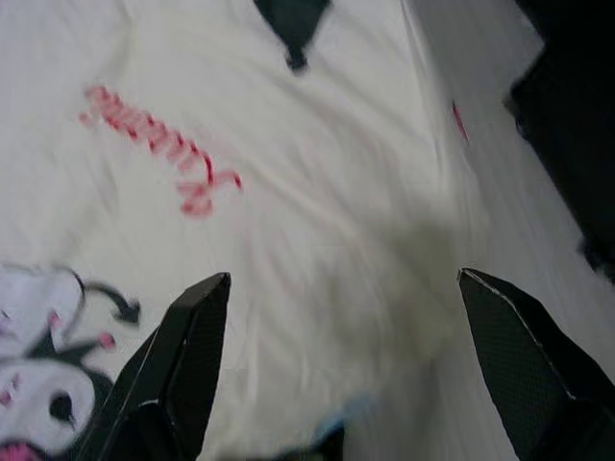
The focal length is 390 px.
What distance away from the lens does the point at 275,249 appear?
260mm

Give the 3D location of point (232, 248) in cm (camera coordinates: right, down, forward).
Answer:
(-4.9, 1.6, 25.9)

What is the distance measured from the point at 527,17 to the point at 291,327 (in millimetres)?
936

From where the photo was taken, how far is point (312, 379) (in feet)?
0.889

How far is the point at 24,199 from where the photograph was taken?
0.895 feet

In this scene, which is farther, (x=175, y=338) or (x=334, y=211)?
(x=334, y=211)

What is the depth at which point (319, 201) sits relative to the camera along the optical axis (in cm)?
26.5

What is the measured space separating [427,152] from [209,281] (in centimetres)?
21.5

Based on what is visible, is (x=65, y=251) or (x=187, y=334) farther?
(x=65, y=251)

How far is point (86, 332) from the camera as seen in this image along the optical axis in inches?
10.16

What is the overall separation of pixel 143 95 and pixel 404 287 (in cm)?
23.8

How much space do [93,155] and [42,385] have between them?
0.528 ft

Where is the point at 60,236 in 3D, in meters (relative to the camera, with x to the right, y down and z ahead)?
(-0.165, 0.009, 0.262)

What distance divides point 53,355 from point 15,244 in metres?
0.079

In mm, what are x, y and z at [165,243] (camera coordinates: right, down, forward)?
(-92, 13, 256)

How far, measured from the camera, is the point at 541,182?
77.7 cm

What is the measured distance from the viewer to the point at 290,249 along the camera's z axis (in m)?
0.261

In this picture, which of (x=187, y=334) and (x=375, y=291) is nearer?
(x=187, y=334)

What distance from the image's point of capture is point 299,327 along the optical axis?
26.5cm

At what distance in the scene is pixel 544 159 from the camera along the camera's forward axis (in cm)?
78.0

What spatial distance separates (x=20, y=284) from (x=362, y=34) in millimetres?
297
